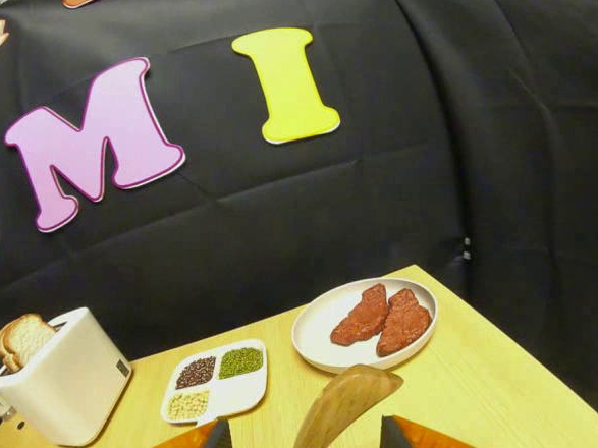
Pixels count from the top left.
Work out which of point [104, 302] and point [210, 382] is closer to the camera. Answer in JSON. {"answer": "point [210, 382]"}
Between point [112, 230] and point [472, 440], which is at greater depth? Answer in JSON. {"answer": "point [112, 230]"}
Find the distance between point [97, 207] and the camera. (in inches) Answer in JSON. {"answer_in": 21.8}
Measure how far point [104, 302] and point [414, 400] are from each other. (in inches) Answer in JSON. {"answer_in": 23.8}
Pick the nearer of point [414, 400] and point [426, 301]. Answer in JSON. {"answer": "point [414, 400]"}
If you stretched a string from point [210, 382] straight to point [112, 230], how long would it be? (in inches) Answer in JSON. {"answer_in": 15.3}
